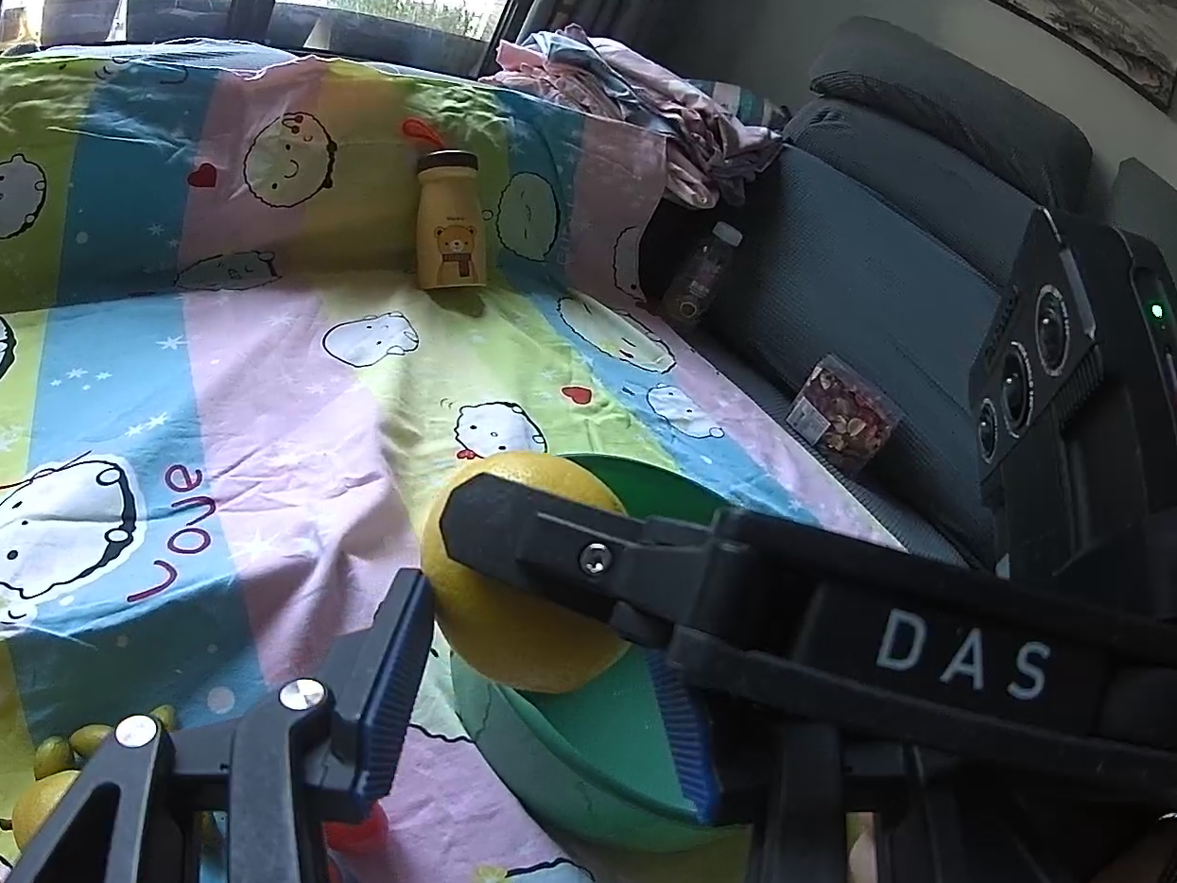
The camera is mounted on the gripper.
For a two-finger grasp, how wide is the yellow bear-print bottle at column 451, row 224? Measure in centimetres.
approximately 6.3 centimetres
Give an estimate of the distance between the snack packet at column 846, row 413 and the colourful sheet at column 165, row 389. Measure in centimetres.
approximately 67.1 centimetres
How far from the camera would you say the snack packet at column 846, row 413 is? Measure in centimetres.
approximately 61.7 centimetres
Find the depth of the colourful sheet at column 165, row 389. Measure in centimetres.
approximately 31.7 centimetres
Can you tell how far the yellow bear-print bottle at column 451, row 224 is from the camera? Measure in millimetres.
approximately 518 millimetres
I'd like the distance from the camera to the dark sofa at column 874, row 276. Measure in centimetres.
approximately 68.9 centimetres
